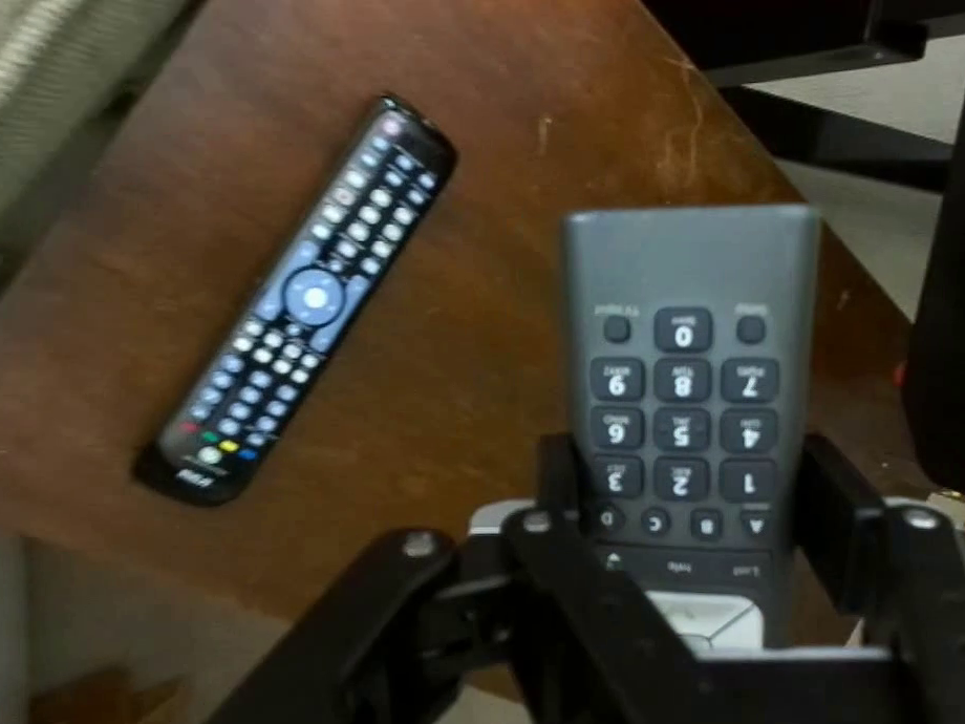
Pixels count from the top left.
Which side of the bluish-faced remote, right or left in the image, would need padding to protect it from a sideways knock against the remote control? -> Right
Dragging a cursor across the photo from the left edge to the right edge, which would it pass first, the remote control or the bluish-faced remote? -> The bluish-faced remote
